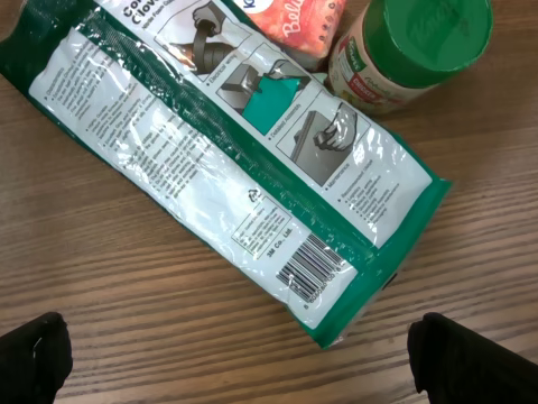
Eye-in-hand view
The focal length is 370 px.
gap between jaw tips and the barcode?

About 0.142m straight-line.

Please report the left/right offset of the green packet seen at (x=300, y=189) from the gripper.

0.035m to the right or so.

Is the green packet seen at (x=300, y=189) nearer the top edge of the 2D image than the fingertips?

Yes.

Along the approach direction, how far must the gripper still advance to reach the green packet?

Approx. 0.134m.

